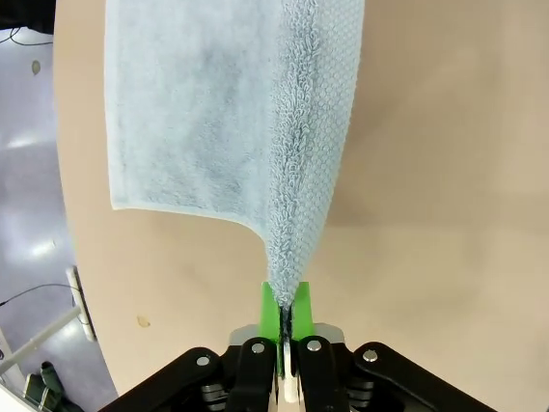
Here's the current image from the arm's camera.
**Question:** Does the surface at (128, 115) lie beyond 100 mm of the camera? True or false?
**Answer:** True.

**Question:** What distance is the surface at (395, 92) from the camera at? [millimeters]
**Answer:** 240 mm.

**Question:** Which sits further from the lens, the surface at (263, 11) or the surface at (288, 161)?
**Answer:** The surface at (263, 11).

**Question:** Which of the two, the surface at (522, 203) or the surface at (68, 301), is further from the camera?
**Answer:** The surface at (68, 301).

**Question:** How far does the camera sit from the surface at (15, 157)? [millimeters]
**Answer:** 1676 mm.

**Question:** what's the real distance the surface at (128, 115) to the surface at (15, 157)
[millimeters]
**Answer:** 1971 mm.

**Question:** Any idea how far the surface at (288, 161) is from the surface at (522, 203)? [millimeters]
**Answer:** 218 mm.

